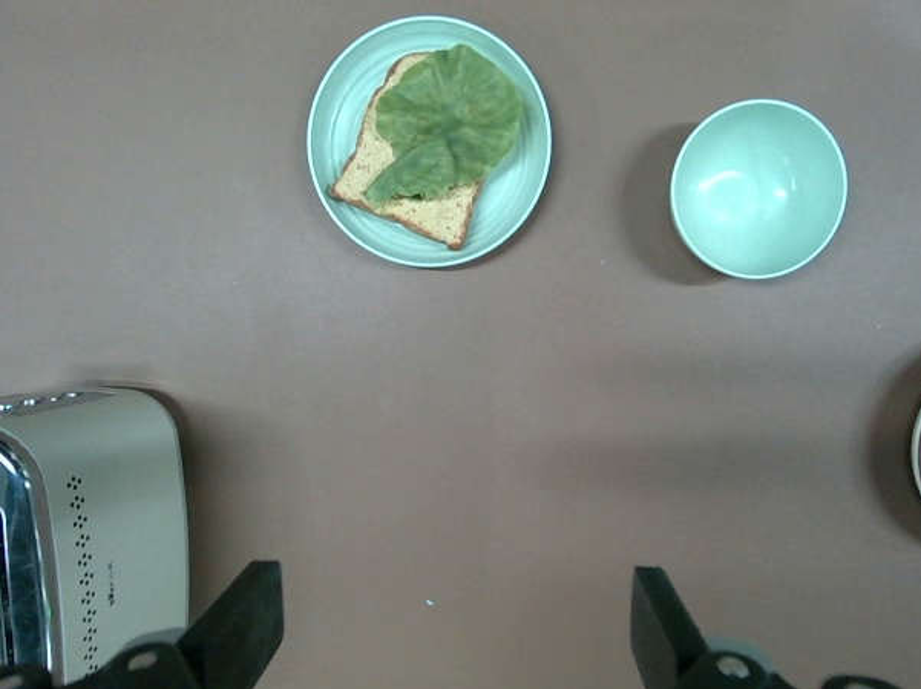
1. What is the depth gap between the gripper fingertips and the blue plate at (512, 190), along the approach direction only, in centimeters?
34.8 cm
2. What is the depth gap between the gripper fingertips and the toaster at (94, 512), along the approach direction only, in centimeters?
23.3 cm
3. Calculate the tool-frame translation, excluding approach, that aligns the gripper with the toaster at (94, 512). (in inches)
left by 10.4 in, down by 2.1 in
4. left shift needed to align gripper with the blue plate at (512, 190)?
no
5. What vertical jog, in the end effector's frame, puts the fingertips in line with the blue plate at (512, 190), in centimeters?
up by 18.5 cm
